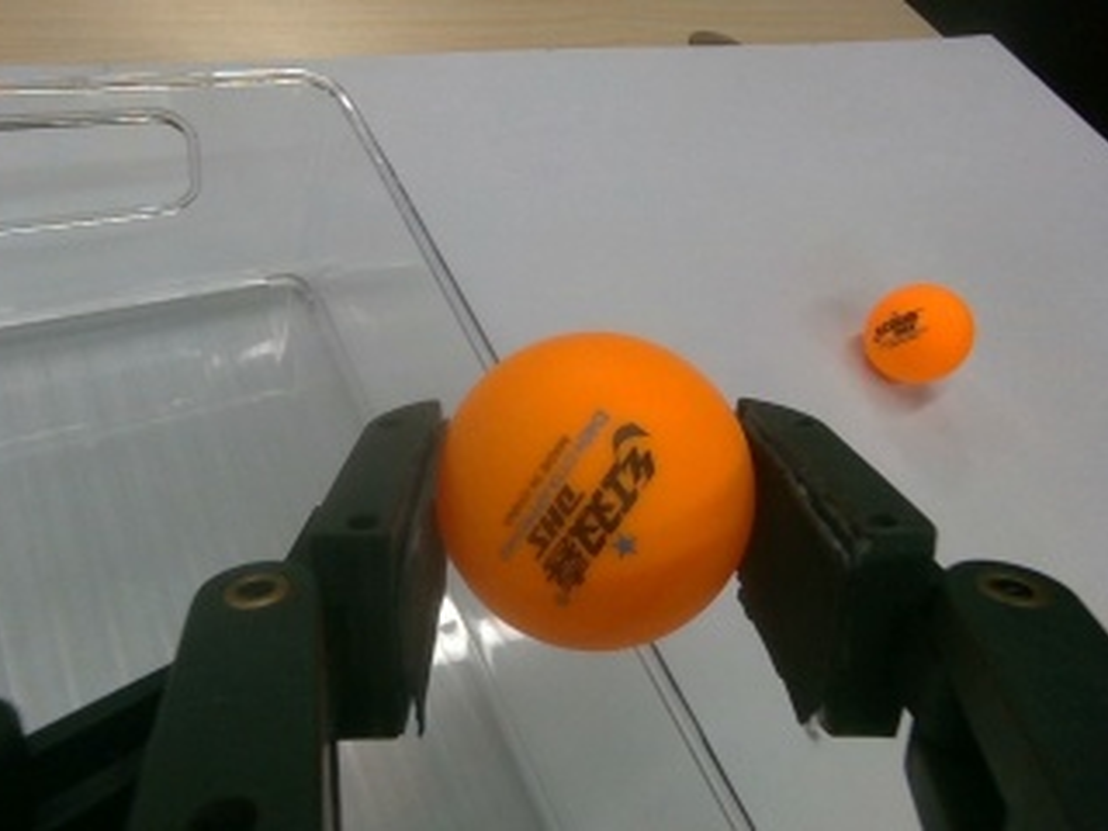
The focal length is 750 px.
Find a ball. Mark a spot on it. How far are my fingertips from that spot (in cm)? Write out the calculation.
Where the fingertips would meet: pixel (584, 458), depth ≈ 11.2 cm
Ball: pixel (922, 320), depth ≈ 28.4 cm
Ahead = object depth − fingertip depth = 28.4 − 11.2 = 17.2 cm
Right of the fingertips ≈ 14.6 cm
Down from the fingertips ≈ -4.2 cm
Total distance = √(ahead² + right² + down²) = √(17.2² + 14.6² + (-4.2)²) = 22.9 cm
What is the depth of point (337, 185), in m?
0.22
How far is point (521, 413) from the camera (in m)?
0.07
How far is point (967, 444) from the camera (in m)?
0.30
